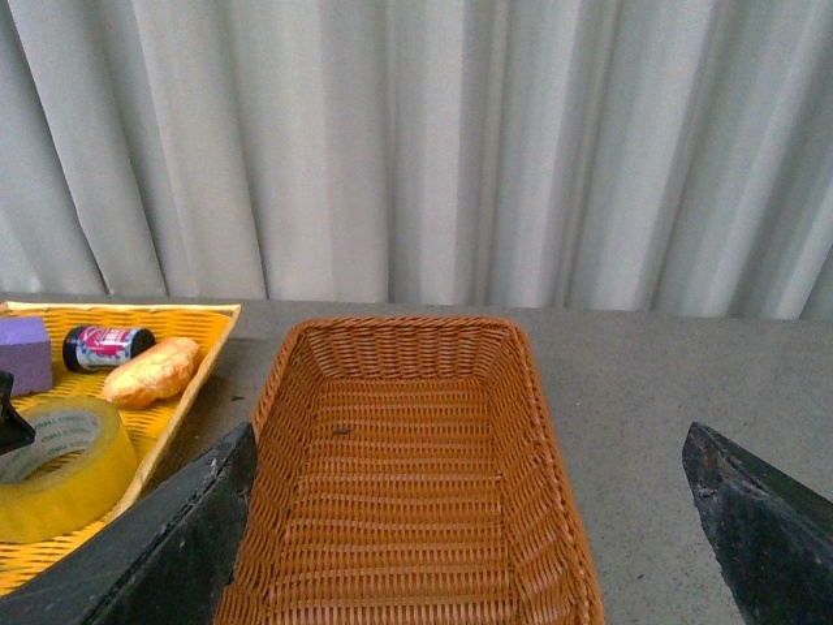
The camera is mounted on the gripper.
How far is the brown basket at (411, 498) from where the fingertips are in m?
0.334 meters
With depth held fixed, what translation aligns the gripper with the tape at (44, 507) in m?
left 0.275 meters, then down 0.230 meters
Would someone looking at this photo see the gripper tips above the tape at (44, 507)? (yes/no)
yes
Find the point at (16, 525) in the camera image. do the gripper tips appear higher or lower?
higher
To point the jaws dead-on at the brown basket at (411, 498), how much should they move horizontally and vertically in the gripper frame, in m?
left 0.013 meters, then down 0.260 meters
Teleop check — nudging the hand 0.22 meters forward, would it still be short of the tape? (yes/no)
no
